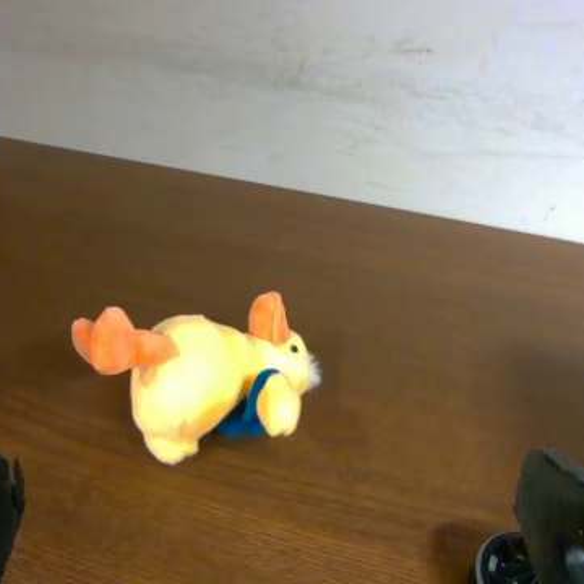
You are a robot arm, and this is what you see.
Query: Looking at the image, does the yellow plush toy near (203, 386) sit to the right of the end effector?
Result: nope
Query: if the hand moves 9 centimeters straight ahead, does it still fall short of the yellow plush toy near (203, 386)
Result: yep
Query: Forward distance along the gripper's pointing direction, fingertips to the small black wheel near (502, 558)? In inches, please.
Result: 3.6 inches
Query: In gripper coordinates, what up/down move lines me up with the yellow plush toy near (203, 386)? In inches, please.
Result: down 3.6 inches
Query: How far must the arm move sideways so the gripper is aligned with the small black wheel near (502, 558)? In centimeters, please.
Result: right 10.5 centimeters
